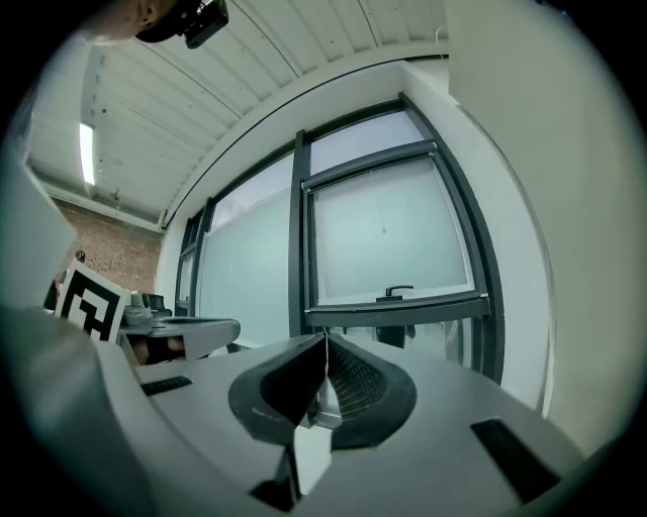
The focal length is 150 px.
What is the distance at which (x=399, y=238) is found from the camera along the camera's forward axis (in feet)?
2.371

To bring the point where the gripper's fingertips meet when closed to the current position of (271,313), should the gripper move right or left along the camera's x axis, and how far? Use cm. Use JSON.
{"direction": "left", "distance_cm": 35.1}

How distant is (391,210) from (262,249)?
0.951 m

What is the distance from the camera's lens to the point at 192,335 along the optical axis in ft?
0.349

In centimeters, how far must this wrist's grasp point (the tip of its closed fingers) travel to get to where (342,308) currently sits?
62.6

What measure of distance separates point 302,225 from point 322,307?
1.595 ft

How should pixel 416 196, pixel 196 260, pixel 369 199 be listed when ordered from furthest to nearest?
1. pixel 196 260
2. pixel 369 199
3. pixel 416 196

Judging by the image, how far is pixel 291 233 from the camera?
88.8 cm

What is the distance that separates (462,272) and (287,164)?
1.577m

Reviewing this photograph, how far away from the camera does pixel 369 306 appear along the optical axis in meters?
0.649

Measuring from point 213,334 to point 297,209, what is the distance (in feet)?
2.876

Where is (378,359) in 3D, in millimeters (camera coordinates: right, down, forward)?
(27, 51, 67)

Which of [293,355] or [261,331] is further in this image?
[261,331]

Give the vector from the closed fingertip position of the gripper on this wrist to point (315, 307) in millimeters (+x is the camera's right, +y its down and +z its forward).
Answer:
(-39, 199, 657)

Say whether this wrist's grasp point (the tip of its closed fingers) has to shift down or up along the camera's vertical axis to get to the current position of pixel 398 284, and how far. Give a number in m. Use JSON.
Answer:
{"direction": "down", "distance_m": 0.069}

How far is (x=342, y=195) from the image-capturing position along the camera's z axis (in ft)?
3.055

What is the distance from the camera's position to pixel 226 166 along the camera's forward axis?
1499 mm

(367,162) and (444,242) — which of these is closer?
(444,242)

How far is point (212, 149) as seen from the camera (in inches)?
52.04

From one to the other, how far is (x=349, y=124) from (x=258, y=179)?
1.077 m

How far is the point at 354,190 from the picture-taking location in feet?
2.957

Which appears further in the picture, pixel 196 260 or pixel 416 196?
pixel 196 260

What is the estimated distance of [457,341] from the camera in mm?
547

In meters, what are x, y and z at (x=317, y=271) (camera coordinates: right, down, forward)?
(-0.040, 0.073, 0.886)

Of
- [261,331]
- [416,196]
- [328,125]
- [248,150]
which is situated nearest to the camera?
[416,196]

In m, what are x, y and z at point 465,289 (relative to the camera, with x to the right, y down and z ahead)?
(0.626, 0.136, 0.531)

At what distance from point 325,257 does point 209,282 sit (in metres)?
1.445
